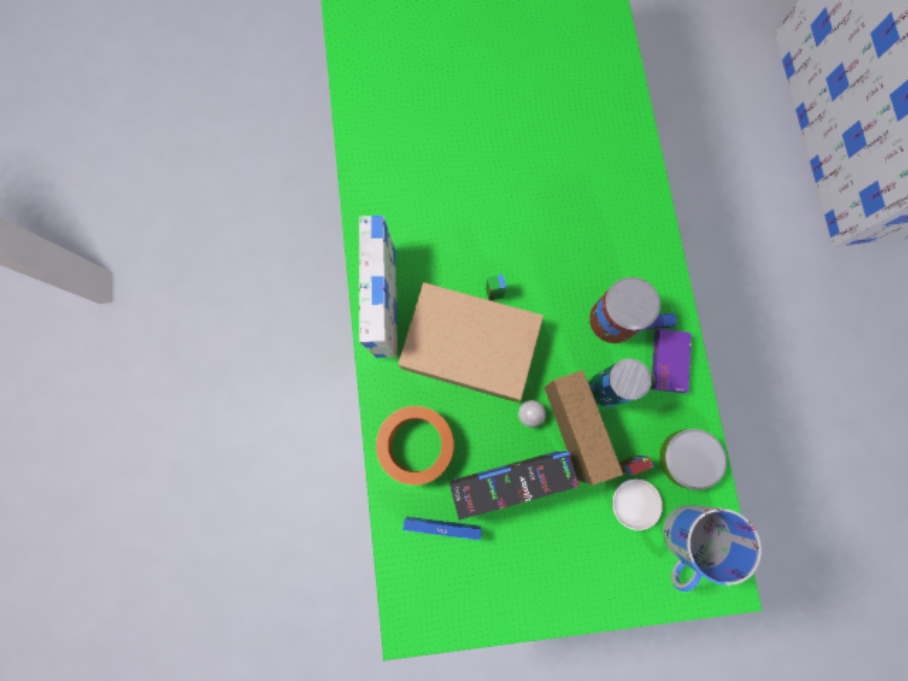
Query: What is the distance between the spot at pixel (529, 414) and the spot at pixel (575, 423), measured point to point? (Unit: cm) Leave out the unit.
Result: 8.0
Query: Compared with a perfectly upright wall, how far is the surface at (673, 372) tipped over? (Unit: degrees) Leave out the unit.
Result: 90
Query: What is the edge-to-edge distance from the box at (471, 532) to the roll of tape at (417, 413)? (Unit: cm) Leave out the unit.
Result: 4.8
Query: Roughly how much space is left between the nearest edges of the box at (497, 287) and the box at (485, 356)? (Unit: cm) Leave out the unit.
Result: 1.3
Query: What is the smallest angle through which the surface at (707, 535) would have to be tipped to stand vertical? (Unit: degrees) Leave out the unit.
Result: 90
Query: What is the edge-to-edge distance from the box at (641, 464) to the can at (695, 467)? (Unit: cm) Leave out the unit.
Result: 2.8
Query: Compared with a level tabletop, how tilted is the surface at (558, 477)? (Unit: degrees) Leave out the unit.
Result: 0
